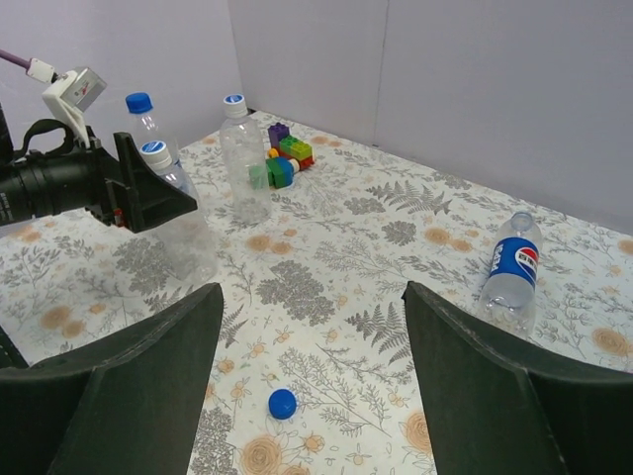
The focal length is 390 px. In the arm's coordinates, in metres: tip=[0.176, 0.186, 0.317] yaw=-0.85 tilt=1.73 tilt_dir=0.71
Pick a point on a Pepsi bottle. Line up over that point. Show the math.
Pepsi bottle: pixel (506, 306)
Spot straight below the gripper: below the picture
Offset right in the picture ≈ 0.224 m
Offset up in the picture ≈ 0.217 m
Picture right, in the arm's axes = (cos(yaw), sin(yaw)) = (cos(-0.85), sin(-0.85)) = (0.660, -0.751)
Picture up, in the arm's axes = (-sin(yaw), cos(yaw)) = (0.751, 0.660)
Move = offset right * picture right + offset up * picture up = 0.224 * (0.660, -0.751) + 0.217 * (0.751, 0.660) = (0.311, -0.025) m
Goal = tip + move = (0.176, 0.186) + (0.311, -0.025) = (0.487, 0.161) m
Length of the move = sqrt(0.311^2 + (-0.025)^2) = 0.312 m
Already lined up (within 0.02 m)? 0.312 >= 0.02, so no
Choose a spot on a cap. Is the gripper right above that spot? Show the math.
Cap: pixel (282, 403)
Spot straight below the gripper: below the picture
Offset right in the picture ≈ -0.053 m
Offset up in the picture ≈ 0.102 m
Picture right, in the arm's axes = (cos(yaw), sin(yaw)) = (cos(-0.85), sin(-0.85)) = (0.660, -0.751)
Picture up, in the arm's axes = (-sin(yaw), cos(yaw)) = (0.751, 0.660)
Move = offset right * picture right + offset up * picture up = -0.053 * (0.660, -0.751) + 0.102 * (0.751, 0.660) = (0.042, 0.107) m
Goal = tip + move = (0.176, 0.186) + (0.042, 0.107) = (0.218, 0.293) m
Length of the move = sqrt(0.042^2 + 0.107^2) = 0.115 m
Lined up (within 0.02 m)? 0.115 >= 0.02, so no
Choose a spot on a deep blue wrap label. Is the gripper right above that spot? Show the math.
Deep blue wrap label: pixel (515, 256)
Spot straight below the gripper: below the picture
Offset right in the picture ≈ 0.244 m
Offset up in the picture ≈ 0.265 m
Picture right, in the arm's axes = (cos(yaw), sin(yaw)) = (cos(-0.85), sin(-0.85)) = (0.660, -0.751)
Picture up, in the arm's axes = (-sin(yaw), cos(yaw)) = (0.751, 0.660)
Move = offset right * picture right + offset up * picture up = 0.244 * (0.660, -0.751) + 0.265 * (0.751, 0.660) = (0.360, -0.008) m
Goal = tip + move = (0.176, 0.186) + (0.360, -0.008) = (0.536, 0.178) m
Length of the move = sqrt(0.360^2 + (-0.008)^2) = 0.360 m
Lined up (within 0.02 m)? 0.360 >= 0.02, so no
